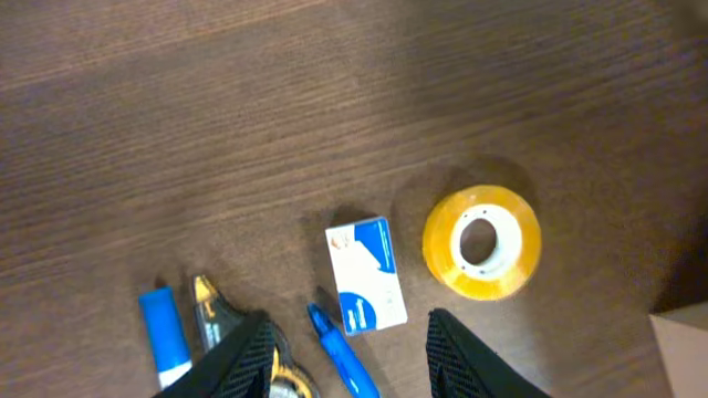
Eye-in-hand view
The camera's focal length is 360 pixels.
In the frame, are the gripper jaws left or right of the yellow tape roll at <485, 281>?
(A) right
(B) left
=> B
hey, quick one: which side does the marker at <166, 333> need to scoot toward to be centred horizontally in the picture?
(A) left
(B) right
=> B
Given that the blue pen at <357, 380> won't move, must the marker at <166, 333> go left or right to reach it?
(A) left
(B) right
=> B
